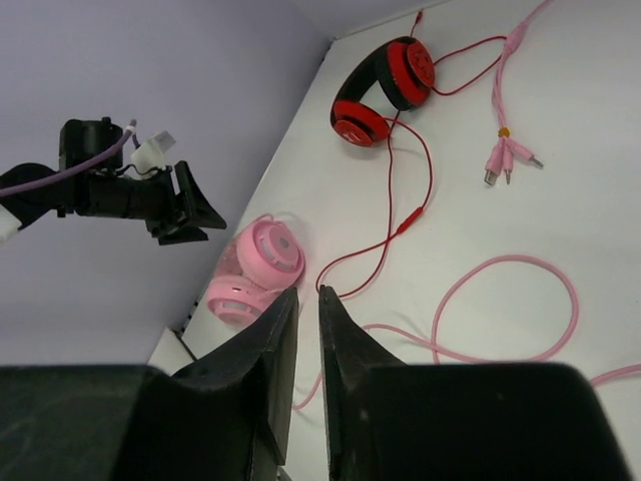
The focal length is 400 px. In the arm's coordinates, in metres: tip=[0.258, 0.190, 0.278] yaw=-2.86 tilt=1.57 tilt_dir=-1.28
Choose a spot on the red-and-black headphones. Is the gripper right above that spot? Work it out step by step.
Red-and-black headphones: at (402, 65)
Where the gripper would land: (548, 426)
Error right in the picture ≈ 0.002 m
Error up in the picture ≈ 0.405 m
Picture right, in the arm's axes = (cos(yaw), sin(yaw)) = (cos(-2.86), sin(-2.86)) = (-0.961, -0.278)
Picture up, in the arm's axes = (-sin(yaw), cos(yaw)) = (0.278, -0.961)
Move = error right · picture right + error up · picture up = 0.002 · (-0.961, -0.278) + 0.405 · (0.278, -0.961) = (0.111, -0.390) m
Goal = tip + move = (0.258, 0.190) + (0.111, -0.390) = (0.369, -0.200) m
Distance to move = √(0.111² + (-0.390)²) = 0.405 m
Lined up (within 0.02 m)? 0.405 ≥ 0.02, so no
